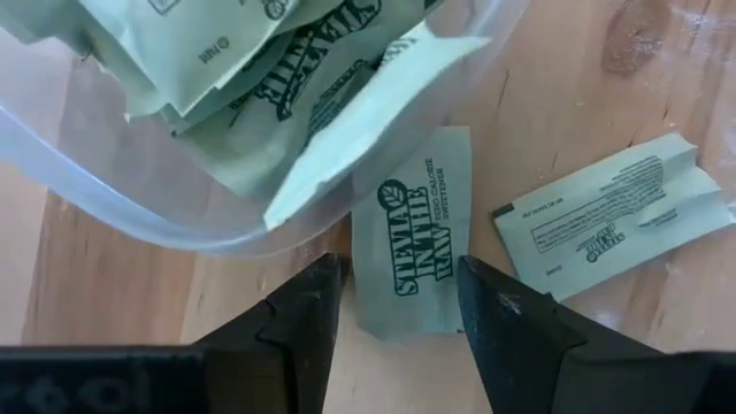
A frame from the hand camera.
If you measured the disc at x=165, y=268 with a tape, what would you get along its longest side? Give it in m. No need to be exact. I can't answer that: there isn't a disc in the photo.
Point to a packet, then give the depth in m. x=416, y=235, 0.11 m
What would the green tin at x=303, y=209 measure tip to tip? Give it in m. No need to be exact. I don't see a green tin.
